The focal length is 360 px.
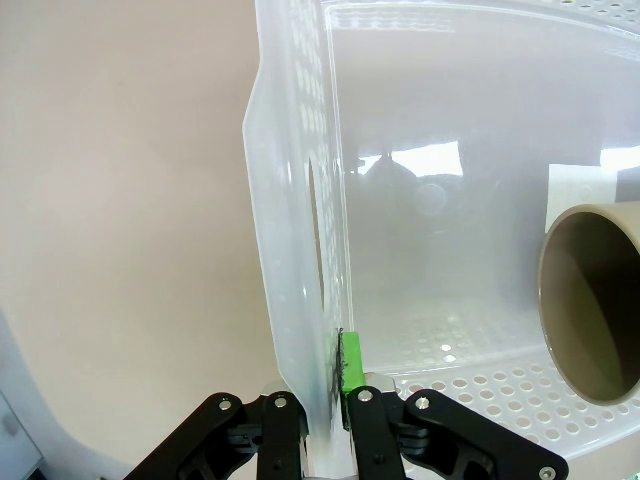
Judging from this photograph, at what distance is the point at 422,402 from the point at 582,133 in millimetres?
175

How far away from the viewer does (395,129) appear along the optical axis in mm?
179

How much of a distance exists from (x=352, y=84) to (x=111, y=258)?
205 mm

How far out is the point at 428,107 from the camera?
17.2 cm

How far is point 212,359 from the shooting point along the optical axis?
0.248m

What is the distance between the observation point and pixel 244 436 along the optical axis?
9.5cm

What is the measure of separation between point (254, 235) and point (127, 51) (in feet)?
0.480

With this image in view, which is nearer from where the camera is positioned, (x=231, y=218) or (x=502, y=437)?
(x=502, y=437)

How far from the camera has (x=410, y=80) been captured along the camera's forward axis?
168mm

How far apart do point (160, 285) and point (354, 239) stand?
139mm

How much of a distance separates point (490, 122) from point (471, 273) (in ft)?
0.283

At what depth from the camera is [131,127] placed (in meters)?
0.201

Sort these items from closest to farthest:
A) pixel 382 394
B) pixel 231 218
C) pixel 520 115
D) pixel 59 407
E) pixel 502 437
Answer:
pixel 502 437 < pixel 382 394 < pixel 520 115 < pixel 231 218 < pixel 59 407

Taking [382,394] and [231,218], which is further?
[231,218]

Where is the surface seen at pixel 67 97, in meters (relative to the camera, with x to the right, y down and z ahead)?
(-0.183, -0.107, 0.202)

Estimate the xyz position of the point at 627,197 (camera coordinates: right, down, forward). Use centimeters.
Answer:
(20.1, -3.1, 17.4)

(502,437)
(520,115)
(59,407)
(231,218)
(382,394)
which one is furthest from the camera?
(59,407)

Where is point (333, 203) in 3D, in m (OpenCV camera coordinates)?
(0.007, -0.022, 0.190)

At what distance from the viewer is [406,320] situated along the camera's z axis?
0.690 feet

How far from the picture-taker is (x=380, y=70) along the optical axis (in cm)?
16.8

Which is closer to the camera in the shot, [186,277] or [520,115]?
[520,115]

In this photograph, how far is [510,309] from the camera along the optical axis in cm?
19.9

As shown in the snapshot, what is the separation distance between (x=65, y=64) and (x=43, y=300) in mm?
217
